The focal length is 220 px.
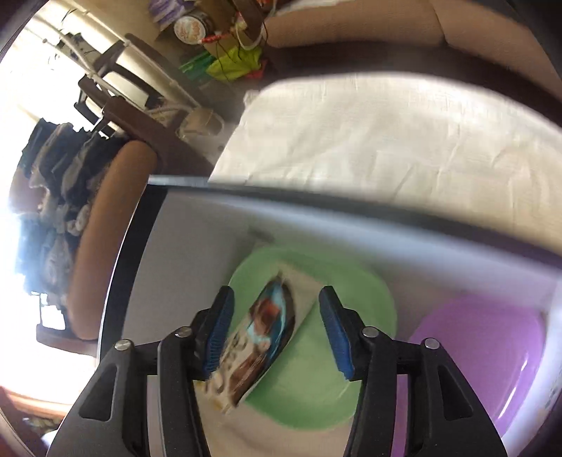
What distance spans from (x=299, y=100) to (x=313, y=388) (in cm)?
29.3

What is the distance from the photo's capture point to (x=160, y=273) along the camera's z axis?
138 millimetres

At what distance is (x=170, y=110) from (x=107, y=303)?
1.01 m

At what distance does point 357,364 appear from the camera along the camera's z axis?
0.06m

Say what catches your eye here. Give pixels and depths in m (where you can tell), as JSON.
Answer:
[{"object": "purple plate", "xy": [492, 351]}, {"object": "packet", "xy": [260, 333], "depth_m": 0.153}, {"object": "green plate", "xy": [316, 379], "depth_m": 0.128}]

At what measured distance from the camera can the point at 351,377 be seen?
0.191 ft

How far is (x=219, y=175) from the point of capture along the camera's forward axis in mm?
257

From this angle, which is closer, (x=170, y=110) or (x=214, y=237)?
(x=214, y=237)

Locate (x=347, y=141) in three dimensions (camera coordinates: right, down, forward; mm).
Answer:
(67, -87, 182)

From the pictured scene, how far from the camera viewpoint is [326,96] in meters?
0.21

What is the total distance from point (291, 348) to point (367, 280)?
74mm

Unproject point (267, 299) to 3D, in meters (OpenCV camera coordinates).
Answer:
(-0.007, 0.051, 0.163)

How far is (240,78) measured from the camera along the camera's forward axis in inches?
33.94

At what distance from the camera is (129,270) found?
0.12 meters

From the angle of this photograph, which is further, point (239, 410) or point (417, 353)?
point (239, 410)

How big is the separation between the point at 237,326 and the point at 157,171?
65.7cm

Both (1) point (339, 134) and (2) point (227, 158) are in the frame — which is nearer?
(1) point (339, 134)

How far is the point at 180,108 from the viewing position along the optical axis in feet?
2.71
